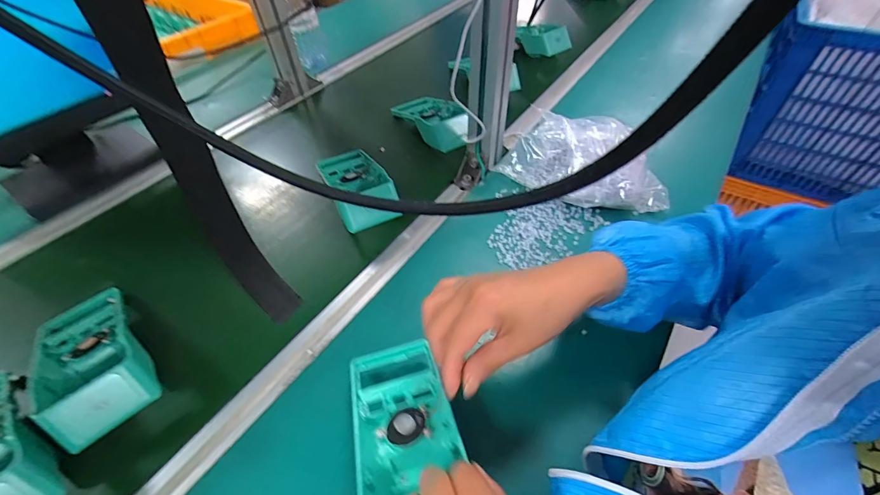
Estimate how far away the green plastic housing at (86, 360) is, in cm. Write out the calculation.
Edge pixels: (28, 416), (147, 351)
Actual size ≈ 14.0 cm
Size in pixels = √((147 − 28)² + (416 − 351)²) = 136 px
Focal length ≈ 380 px
Distance = focal length × actual size / size in pixels = 380 × 14.0 / 136 = 39.1 cm
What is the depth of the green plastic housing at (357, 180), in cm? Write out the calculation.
Edge pixels: (344, 153), (379, 224)
Actual size ≈ 11.7 cm
Size in pixels = √((379 − 344)² + (224 − 153)²) = 79 px
Distance = focal length × actual size / size in pixels = 380 × 11.7 / 79 = 56.3 cm
